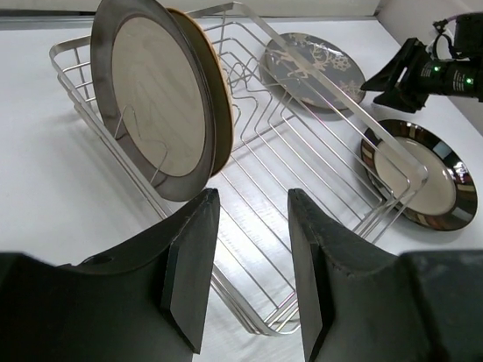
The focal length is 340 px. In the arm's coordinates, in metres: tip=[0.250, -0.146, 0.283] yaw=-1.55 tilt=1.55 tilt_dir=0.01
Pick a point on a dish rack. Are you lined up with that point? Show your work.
Dish rack: pixel (293, 145)
Spot straight below the gripper: (185, 327)
Gap right in the image ≈ 0.135 m
Gap up in the image ≈ 0.275 m
Image right, in the arm's axes = (cos(yaw), sin(yaw)) = (cos(-1.55), sin(-1.55)) = (0.021, -1.000)
Image up, in the arm's axes = (-sin(yaw), cos(yaw)) = (1.000, 0.021)
Move = gap right * image right + gap up * image up = 0.135 * (0.021, -1.000) + 0.275 * (1.000, 0.021) = (0.278, -0.129) m
New position = tip + move = (0.250, -0.146) + (0.278, -0.129) = (0.528, -0.275) m
Length of the move = sqrt(0.278^2 + (-0.129)^2) = 0.306 m
Lined up (within 0.02 m)? 0.306 >= 0.02, so no
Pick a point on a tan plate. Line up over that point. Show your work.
Tan plate: pixel (219, 88)
Spot straight below the gripper: (185, 327)
Gap right in the image ≈ -0.011 m (measured in the arm's xy plane; from this camera angle, the point appears right of the landing spot)
Gap up in the image ≈ 0.164 m
Image right, in the arm's axes = (cos(yaw), sin(yaw)) = (cos(-1.55), sin(-1.55)) = (0.021, -1.000)
Image up, in the arm's axes = (-sin(yaw), cos(yaw)) = (1.000, 0.021)
Move = gap right * image right + gap up * image up = -0.011 * (0.021, -1.000) + 0.164 * (1.000, 0.021) = (0.164, 0.014) m
New position = tip + move = (0.250, -0.146) + (0.164, 0.014) = (0.414, -0.132) m
Length of the move = sqrt(0.164^2 + 0.014^2) = 0.165 m
Lined up before moving (within 0.02 m)? 0.165 >= 0.02, so no
